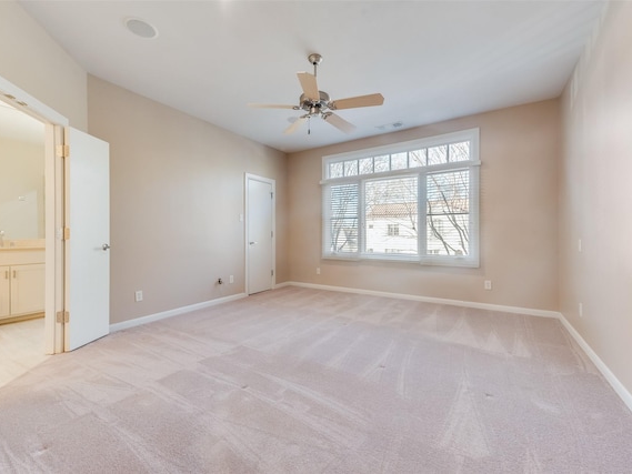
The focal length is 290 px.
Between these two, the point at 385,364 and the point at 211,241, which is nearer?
the point at 385,364

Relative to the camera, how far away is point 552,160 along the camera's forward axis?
12.3 feet

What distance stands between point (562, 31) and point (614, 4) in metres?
0.43

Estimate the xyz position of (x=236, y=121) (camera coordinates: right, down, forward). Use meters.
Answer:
(-1.21, -1.75, 4.33)

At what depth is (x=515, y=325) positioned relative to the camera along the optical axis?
11.3 ft

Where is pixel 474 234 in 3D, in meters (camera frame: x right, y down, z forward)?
(2.32, -0.03, 4.23)

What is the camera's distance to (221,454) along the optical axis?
4.71 feet

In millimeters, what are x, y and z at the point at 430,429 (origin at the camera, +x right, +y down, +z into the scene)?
(647, 1087, 1635)

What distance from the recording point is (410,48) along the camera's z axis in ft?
8.67

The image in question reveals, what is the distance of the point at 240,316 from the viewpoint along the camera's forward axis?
3.83 m

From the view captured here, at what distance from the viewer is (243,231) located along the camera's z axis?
5.06m

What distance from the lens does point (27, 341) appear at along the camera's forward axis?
2.96 metres

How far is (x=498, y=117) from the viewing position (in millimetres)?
4059

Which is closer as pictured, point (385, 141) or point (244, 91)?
point (244, 91)

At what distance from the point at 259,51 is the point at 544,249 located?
4157 mm

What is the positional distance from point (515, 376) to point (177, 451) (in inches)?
93.3

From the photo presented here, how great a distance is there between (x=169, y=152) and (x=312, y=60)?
2.31m

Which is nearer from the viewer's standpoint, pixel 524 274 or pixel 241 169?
pixel 524 274

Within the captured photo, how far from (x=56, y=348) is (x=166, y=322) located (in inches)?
42.3

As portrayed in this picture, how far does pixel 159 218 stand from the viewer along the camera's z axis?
3741mm

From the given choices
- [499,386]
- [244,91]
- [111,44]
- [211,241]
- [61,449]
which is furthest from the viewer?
[211,241]

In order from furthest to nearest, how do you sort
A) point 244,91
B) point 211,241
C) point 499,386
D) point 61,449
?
point 211,241 > point 244,91 > point 499,386 > point 61,449

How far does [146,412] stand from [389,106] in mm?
4053
